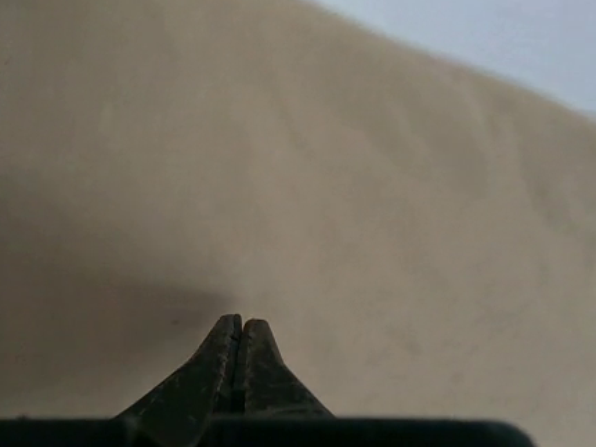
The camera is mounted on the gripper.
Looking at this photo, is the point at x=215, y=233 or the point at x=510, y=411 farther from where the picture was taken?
The point at x=510, y=411 lies farther out.
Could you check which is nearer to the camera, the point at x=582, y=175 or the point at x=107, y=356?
Pretty sure it's the point at x=107, y=356.
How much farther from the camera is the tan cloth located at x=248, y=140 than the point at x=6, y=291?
Just about 22 millimeters.
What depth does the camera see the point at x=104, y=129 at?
The camera is 139 millimeters from the point at x=104, y=129.
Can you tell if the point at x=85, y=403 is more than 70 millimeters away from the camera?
yes
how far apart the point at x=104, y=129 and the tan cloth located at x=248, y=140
roughly 39 millimeters
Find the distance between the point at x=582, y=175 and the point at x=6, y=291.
200 millimeters
